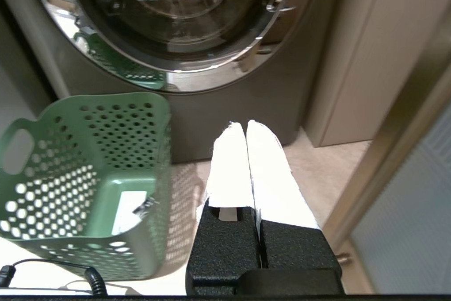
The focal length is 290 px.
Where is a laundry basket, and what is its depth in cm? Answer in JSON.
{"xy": [95, 171], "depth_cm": 82.6}
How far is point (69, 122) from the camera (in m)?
0.702
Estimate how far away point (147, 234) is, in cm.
54.2
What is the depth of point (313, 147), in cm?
97.5
